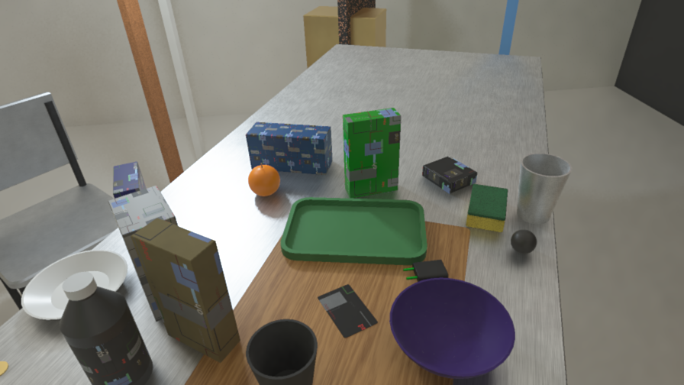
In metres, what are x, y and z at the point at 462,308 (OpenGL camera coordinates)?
(0.168, -0.161, -0.621)

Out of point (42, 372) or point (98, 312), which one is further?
point (42, 372)

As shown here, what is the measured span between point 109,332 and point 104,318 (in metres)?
0.017

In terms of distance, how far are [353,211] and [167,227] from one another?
383 mm

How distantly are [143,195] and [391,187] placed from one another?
460 mm

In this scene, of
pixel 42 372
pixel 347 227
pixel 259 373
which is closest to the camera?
pixel 259 373

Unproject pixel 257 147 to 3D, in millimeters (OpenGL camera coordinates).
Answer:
(-179, 95, -952)

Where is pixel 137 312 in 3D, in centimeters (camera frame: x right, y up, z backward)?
(-29.9, -17.5, -65.6)

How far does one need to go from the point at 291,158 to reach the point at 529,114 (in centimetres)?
65.2

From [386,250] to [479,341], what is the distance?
21.2 centimetres

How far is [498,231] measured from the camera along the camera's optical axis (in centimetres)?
77.9

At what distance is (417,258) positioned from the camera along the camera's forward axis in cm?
71.1

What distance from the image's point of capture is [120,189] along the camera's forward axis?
2.124 feet

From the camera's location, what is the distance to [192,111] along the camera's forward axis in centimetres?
249.1

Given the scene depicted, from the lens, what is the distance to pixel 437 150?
3.375ft

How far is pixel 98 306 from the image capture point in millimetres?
486

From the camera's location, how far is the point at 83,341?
0.480 metres

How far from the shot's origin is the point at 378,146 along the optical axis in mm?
830

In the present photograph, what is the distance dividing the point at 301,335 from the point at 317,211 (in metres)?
0.335

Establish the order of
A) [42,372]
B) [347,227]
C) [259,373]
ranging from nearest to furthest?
[259,373], [42,372], [347,227]

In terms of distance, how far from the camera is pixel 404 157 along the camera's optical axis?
3.305ft

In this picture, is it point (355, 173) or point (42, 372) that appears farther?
point (355, 173)
